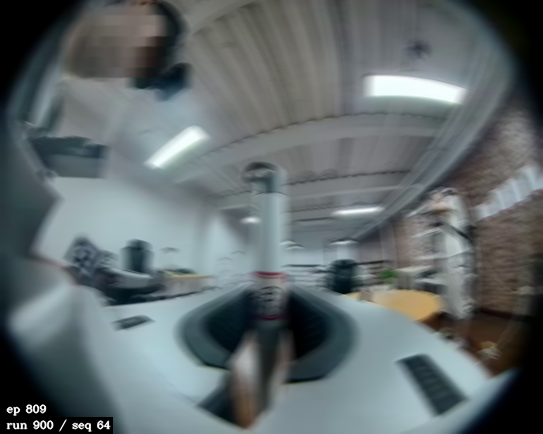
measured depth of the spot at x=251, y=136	2.21 m
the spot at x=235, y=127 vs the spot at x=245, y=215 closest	the spot at x=235, y=127
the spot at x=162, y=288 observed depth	1.91 m
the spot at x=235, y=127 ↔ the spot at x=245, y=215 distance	4.88 m
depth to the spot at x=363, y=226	5.79 m
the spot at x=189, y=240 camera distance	3.53 m
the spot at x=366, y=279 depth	2.47 m
